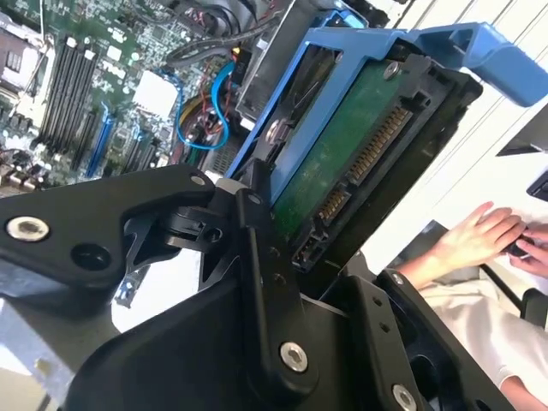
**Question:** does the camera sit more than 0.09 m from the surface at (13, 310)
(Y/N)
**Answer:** N.

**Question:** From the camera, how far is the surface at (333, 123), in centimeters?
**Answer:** About 12.0 cm.

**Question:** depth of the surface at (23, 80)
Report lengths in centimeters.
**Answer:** Roughly 40.1 cm from the viewpoint.

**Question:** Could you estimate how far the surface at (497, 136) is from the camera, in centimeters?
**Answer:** Roughly 46.7 cm.

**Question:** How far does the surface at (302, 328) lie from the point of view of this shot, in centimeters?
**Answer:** That's 7.3 cm.

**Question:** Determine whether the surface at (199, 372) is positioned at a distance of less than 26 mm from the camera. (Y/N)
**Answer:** N.

